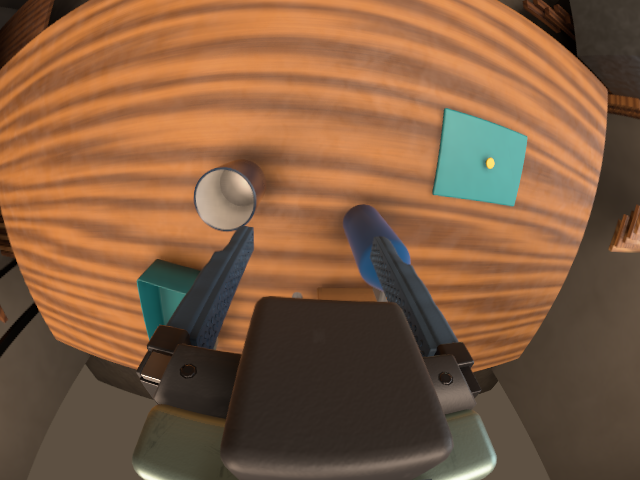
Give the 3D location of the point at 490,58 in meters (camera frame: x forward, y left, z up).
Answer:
(0.281, -0.298, 0.317)

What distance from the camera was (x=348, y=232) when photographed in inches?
13.65

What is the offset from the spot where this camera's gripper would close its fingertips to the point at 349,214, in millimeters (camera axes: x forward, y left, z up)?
(204, -49, 40)

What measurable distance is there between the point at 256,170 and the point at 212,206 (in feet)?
0.256

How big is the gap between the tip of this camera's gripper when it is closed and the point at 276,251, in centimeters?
25.7

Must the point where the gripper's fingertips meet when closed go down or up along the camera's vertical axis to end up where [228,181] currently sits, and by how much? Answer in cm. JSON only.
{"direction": "up", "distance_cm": 9.0}

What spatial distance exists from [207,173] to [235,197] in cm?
10.5

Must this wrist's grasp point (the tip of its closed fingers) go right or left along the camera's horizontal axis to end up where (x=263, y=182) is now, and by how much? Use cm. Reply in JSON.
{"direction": "left", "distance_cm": 7.5}

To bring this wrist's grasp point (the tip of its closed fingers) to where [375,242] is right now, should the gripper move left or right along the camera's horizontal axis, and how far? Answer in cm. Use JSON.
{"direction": "right", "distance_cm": 4.1}

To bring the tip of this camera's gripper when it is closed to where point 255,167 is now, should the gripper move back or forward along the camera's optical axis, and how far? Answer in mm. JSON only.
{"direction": "forward", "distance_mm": 161}

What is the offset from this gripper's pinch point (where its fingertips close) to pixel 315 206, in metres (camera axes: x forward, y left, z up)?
(0.217, 0.003, 0.054)

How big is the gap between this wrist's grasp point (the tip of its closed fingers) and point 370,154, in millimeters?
241

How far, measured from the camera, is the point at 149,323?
400 millimetres

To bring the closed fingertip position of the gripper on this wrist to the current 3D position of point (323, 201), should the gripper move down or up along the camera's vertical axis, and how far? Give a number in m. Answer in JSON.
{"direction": "up", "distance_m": 0.061}

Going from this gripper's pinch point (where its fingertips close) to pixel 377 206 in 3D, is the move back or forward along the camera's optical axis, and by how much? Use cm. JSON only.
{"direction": "forward", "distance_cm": 22.3}

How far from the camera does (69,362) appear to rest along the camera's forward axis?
4.513 feet

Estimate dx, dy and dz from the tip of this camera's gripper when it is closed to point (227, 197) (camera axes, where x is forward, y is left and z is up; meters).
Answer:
(0.196, 0.139, 0.067)

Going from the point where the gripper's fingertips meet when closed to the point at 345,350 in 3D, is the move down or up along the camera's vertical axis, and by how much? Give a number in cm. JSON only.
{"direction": "down", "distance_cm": 1.6}

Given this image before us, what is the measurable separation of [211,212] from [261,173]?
9.0 cm

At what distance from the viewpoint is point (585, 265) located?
111.9 cm
